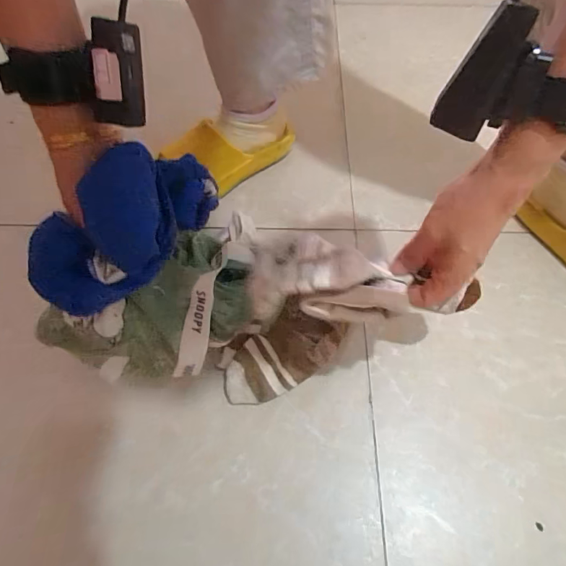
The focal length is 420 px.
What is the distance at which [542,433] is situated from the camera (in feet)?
1.41

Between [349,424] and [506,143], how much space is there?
0.967ft

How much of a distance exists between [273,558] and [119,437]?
0.603 ft

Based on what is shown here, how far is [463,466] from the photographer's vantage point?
15.93 inches

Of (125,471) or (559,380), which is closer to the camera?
(125,471)

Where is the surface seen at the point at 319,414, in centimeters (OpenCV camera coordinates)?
(3.8, 13.6, 43.0)

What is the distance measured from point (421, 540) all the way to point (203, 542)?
0.20 m

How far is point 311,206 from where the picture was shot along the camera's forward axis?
0.57m

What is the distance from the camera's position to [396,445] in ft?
1.36

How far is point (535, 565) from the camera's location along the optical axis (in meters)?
0.37

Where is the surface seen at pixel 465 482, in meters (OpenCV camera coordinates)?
(0.174, 0.190, 0.397)

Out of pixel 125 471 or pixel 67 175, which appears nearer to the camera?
pixel 67 175

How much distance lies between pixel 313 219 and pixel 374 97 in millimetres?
331

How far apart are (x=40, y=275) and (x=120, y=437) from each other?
0.609ft

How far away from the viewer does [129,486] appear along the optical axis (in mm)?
394

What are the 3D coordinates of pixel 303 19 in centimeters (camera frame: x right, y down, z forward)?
(2.2, -28.5, 44.9)

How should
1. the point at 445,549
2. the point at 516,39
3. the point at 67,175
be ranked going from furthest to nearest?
the point at 445,549, the point at 67,175, the point at 516,39

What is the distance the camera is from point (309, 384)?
17.47 inches

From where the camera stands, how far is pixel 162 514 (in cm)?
38.4

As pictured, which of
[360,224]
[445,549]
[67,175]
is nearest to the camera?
[67,175]

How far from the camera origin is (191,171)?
0.36 metres

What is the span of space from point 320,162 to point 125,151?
1.187ft

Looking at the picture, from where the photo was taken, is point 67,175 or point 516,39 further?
point 67,175
